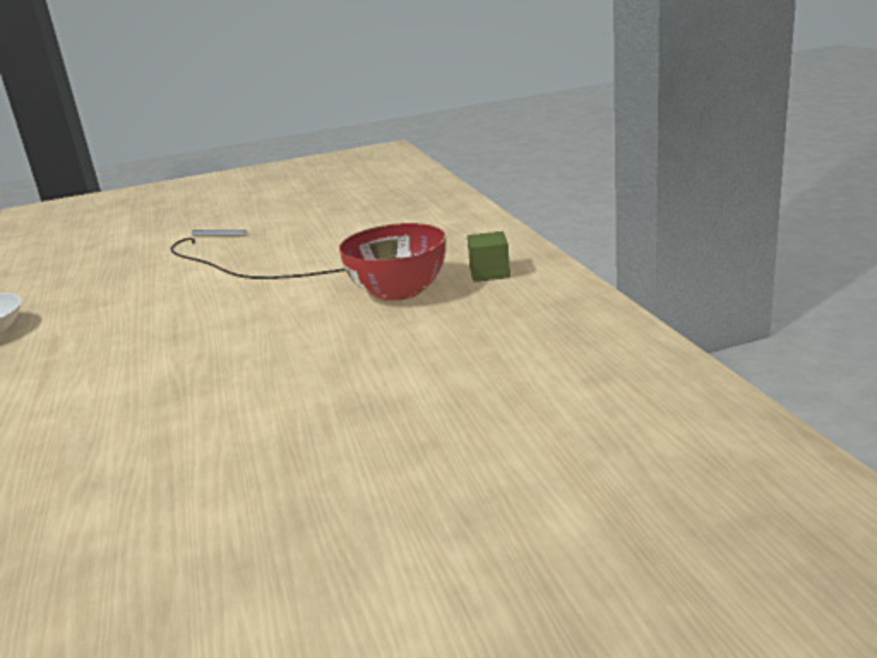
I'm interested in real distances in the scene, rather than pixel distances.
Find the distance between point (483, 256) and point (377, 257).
11.9 centimetres
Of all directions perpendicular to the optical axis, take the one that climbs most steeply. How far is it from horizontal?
65 degrees
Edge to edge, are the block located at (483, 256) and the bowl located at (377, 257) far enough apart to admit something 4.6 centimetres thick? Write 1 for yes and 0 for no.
0
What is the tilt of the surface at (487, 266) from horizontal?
90 degrees
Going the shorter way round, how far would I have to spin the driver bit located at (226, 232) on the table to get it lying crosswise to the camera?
16 degrees
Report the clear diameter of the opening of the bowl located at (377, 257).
10.6 centimetres
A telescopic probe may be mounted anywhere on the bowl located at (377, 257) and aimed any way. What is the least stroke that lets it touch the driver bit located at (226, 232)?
26.3 centimetres
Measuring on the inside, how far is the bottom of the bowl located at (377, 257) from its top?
5.3 centimetres
